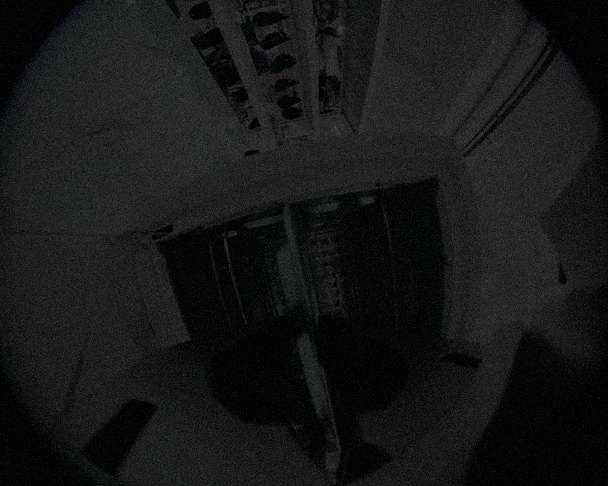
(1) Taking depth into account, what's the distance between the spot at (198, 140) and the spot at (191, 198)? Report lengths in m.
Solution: 0.229
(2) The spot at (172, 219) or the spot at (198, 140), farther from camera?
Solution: spot at (198, 140)
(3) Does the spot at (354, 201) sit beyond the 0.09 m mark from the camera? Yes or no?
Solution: Yes.
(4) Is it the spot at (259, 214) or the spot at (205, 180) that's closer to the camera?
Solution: spot at (205, 180)
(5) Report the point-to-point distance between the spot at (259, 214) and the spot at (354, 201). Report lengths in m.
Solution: 0.080
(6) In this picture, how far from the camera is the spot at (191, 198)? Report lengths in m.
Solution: 0.073
